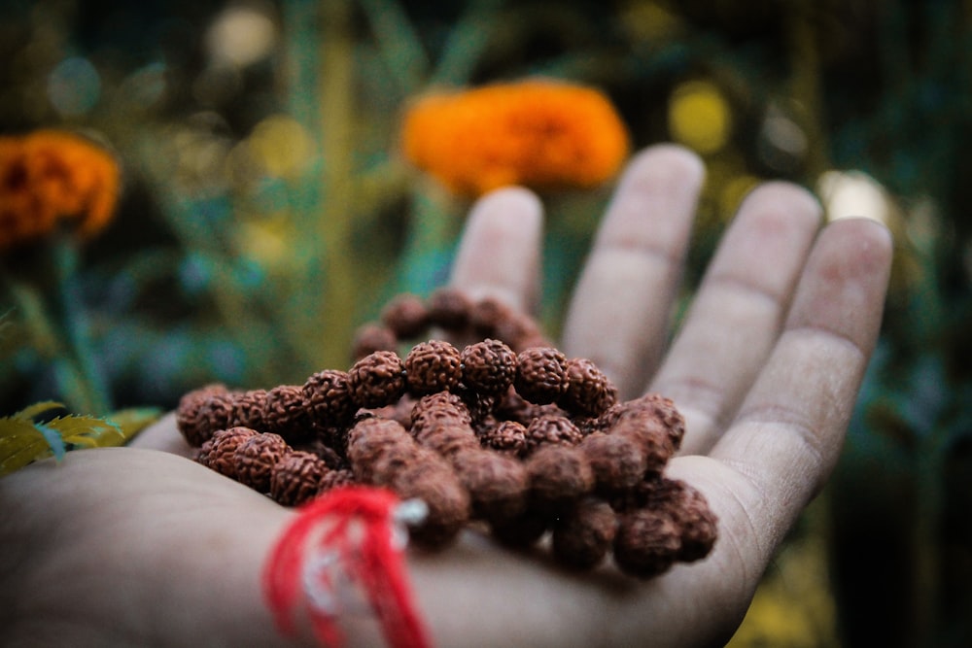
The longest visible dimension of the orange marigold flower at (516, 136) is 5.6cm.
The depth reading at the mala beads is 17.3cm.
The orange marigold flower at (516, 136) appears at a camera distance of 28.3cm.
